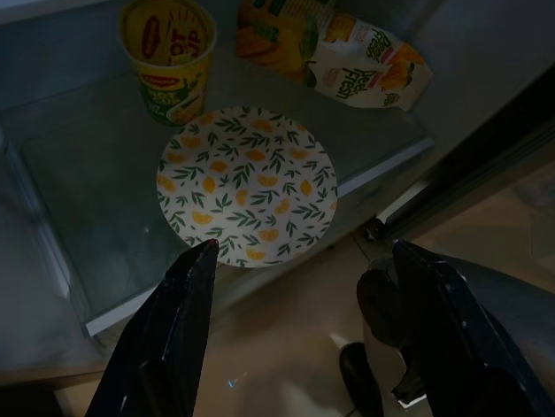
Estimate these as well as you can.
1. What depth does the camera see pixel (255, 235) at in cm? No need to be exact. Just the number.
26
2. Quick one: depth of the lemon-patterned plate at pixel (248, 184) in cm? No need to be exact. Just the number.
27
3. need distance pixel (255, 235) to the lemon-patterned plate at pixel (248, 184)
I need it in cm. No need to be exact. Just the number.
4
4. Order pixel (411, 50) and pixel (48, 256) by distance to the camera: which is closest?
pixel (48, 256)
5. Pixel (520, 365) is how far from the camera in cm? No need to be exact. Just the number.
6
